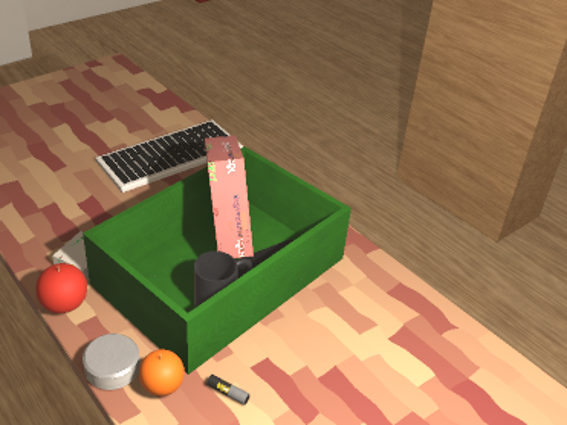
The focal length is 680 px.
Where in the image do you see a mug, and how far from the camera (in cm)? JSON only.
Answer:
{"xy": [216, 271], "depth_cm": 116.7}

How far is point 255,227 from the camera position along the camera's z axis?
1.328 metres

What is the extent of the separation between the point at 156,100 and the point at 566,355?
135.7 cm

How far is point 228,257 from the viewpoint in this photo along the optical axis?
1139 millimetres

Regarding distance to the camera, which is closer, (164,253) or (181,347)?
(181,347)

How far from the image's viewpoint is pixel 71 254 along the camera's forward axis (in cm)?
119.2

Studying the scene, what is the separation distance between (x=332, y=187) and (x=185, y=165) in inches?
47.65

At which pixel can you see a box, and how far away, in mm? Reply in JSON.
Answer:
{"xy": [230, 196], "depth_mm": 1123}

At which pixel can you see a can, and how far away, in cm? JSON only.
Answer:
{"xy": [110, 361], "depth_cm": 101.5}

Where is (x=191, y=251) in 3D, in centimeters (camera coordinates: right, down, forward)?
(-17.1, 7.3, 126.0)

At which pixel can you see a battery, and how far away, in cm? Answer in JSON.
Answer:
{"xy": [228, 389], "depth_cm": 101.9}

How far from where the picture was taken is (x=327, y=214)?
4.064 feet

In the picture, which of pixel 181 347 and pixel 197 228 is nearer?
pixel 181 347

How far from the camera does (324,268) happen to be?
124.2 centimetres

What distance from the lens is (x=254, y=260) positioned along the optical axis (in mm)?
1243

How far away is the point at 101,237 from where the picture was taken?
1126 millimetres

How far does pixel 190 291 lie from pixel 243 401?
244 mm

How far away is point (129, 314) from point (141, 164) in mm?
425

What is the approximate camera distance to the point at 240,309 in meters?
1.079

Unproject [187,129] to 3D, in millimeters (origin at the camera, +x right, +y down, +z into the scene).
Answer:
(-223, -191, 1555)
